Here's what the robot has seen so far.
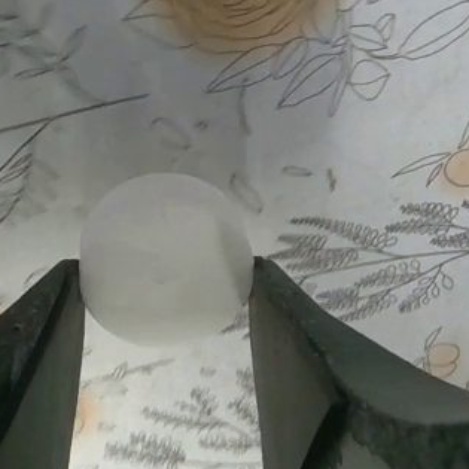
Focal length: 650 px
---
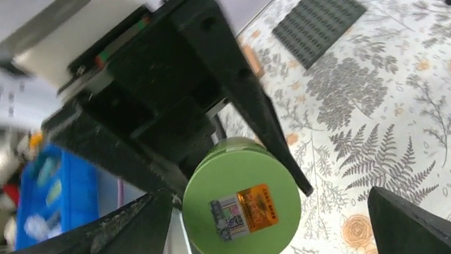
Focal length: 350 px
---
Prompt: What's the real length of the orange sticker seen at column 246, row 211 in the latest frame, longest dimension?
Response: 18 mm

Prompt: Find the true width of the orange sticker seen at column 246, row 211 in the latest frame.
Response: 12 mm

